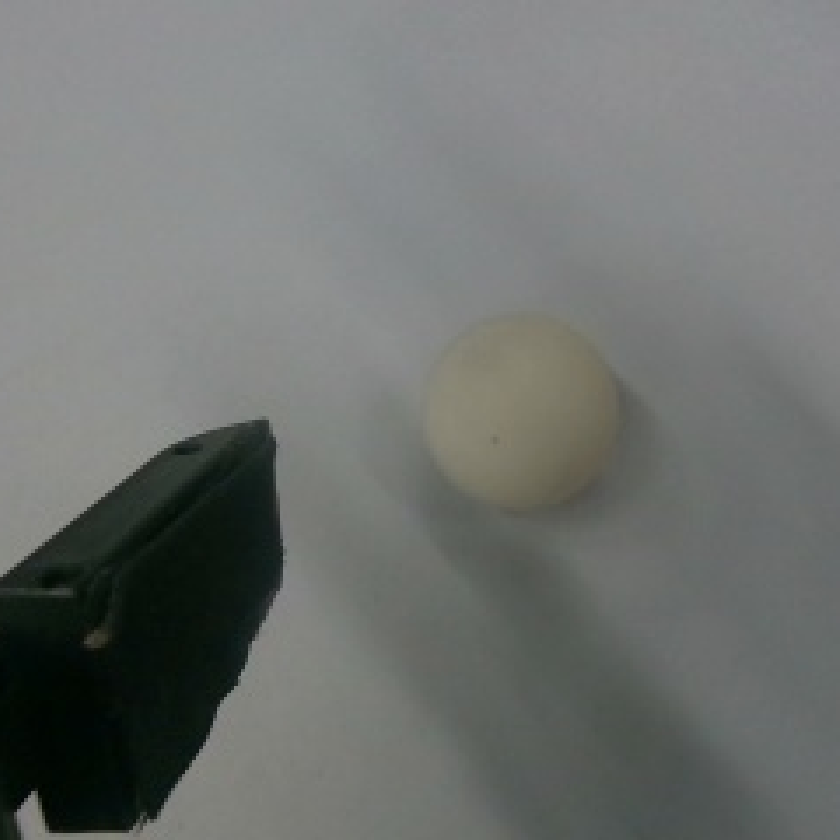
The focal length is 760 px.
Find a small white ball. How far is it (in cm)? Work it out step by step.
Location: (519, 411)
Opposite edges: (523, 313), (523, 512)
Apparent size = 512 - 313 = 199 px
Physical size ≈ 3.9 cm
Distance = focal length * physical size / apparent size = 760 * 3.9 / 199 = 14.9 cm
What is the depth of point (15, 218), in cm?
18.4
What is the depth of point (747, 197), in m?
0.201
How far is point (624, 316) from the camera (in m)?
0.187
